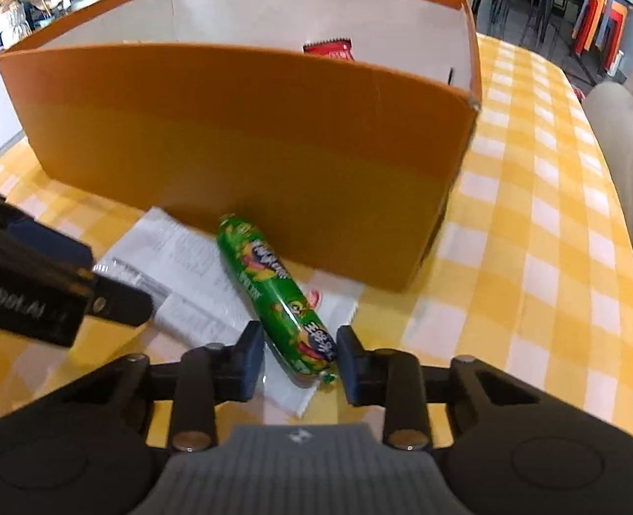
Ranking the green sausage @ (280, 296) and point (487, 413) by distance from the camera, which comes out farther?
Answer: The green sausage @ (280, 296).
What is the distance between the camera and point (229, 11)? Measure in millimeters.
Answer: 275 millimeters.
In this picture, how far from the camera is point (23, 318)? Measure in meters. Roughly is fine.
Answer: 0.09 meters.
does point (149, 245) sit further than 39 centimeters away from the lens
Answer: No.
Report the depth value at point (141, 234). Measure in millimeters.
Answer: 174 millimeters.
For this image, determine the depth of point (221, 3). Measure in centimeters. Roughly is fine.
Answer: 27 centimeters.
